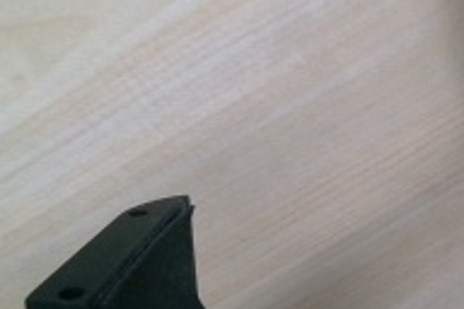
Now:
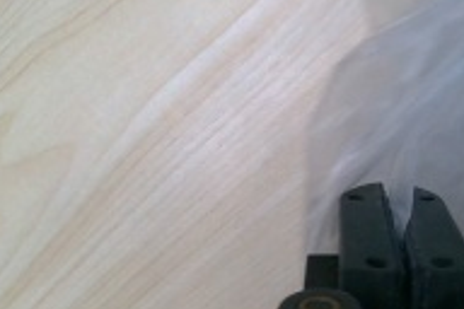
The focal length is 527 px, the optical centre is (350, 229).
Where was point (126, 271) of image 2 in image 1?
[129, 152]
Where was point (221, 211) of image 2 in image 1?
[246, 104]
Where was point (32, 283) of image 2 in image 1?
[3, 155]
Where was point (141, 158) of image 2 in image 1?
[167, 44]
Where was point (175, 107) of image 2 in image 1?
[212, 4]
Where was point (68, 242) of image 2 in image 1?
[62, 116]
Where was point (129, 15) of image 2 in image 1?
out of view
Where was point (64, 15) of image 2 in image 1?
out of view
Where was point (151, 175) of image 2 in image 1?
[175, 61]
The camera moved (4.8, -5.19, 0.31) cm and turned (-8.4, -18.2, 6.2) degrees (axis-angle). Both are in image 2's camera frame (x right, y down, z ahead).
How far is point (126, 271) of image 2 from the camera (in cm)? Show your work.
Match in image 1: (129, 152)
Lens distortion: small
Without the rotation = (129, 152) rotated by (8.4, 18.2, -6.2) degrees = (294, 94)
Parallax in y = 94 − 271 = -177 px
Pixels from centre = 94 − 229 = -135 px
Depth = (focal length × move down − pixels from centre × move ahead) ÷ parallax = (527 × (-5.19) − (-135) × 0.31) ÷ (-177) = (-2735.13 − (-41.85)) ÷ (-177) = -2693.28 ÷ (-177) = 15.2 cm
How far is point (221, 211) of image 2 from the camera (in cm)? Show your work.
Match in image 1: (246, 104)
Lens distortion: small
Without the rotation = (246, 104) rotated by (8.4, 18.2, -6.2) degrees = (397, 25)
Parallax in y = 25 − 211 = -186 px
Pixels from centre = 25 − 229 = -204 px
Depth = (focal length × move down − pixels from centre × move ahead) ÷ parallax = (527 × (-5.19) − (-204) × 0.31) ÷ (-186) = (-2735.13 − (-63.24)) ÷ (-186) = -2671.89 ÷ (-186) = 14.4 cm
